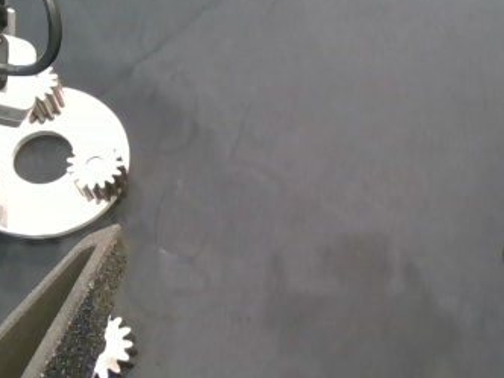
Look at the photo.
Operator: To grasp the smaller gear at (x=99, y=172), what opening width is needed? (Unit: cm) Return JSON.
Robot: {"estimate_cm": 4.1}
